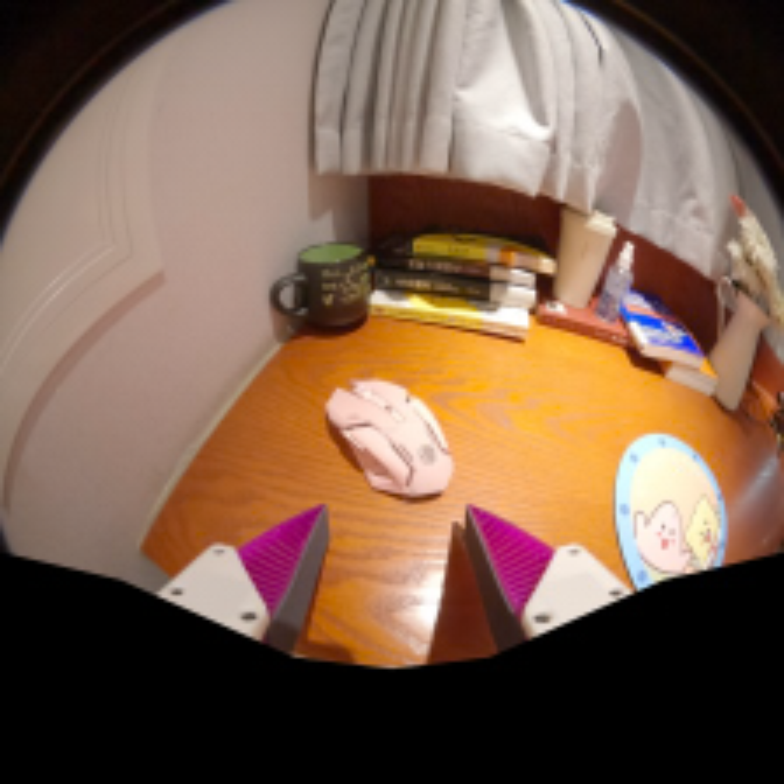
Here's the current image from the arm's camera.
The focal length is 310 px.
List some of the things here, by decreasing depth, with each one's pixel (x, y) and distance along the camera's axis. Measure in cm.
- book: [425, 264]; 39.2 cm
- book: [551, 313]; 39.0 cm
- book: [446, 246]; 38.9 cm
- book: [442, 285]; 38.7 cm
- book: [502, 320]; 36.0 cm
- clear spray bottle: [617, 281]; 33.3 cm
- white paper cup: [586, 239]; 32.5 cm
- black mug: [334, 278]; 31.5 cm
- pink computer mouse: [400, 446]; 21.3 cm

